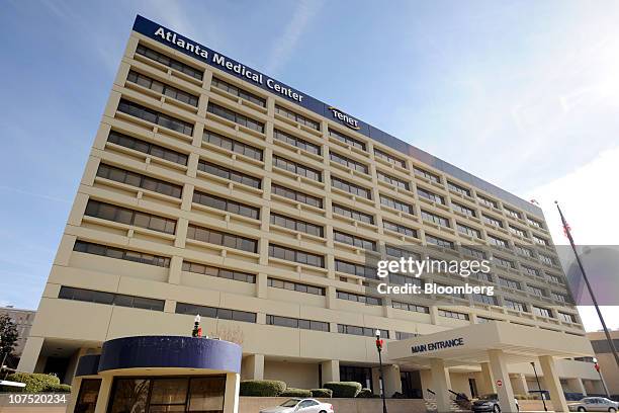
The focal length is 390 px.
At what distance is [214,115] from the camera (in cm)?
3825

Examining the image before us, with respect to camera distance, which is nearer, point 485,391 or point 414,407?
point 414,407

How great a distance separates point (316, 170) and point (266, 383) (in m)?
24.1

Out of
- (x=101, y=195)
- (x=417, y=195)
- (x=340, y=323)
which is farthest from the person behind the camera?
(x=417, y=195)

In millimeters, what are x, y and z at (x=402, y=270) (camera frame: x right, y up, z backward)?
(10674, -7408, -44500)

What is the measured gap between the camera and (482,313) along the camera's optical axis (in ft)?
160

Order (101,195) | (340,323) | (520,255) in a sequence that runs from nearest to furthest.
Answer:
(101,195)
(340,323)
(520,255)

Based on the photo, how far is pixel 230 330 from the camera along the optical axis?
29.6 m

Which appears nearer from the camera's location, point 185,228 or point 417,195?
point 185,228

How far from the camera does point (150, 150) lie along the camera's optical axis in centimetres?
3350

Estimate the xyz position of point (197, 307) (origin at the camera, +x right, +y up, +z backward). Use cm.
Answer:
(-857, -772, -2958)

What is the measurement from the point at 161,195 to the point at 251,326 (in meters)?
12.9

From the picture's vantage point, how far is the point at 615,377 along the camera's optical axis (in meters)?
65.8

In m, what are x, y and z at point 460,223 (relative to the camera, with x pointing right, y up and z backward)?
(22.00, -2.43, -56.12)

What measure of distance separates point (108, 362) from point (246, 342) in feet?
52.0

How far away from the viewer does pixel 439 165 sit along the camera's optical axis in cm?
5891

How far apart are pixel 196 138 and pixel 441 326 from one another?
3318 centimetres

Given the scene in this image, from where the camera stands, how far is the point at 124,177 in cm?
3131

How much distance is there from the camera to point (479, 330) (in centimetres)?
2720

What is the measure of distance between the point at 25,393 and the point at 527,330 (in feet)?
103

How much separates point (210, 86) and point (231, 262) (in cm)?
1871

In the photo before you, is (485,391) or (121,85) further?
(485,391)

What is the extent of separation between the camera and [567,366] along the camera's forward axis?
56.2m
